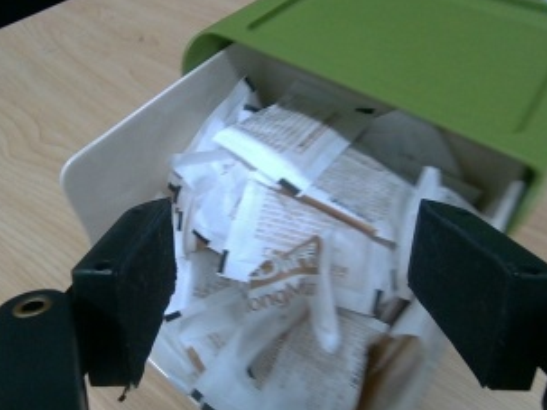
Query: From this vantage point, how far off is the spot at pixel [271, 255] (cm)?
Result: 16cm.
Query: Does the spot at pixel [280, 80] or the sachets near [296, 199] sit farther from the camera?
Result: The spot at pixel [280, 80].
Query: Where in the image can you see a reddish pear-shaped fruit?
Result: No reddish pear-shaped fruit in view.
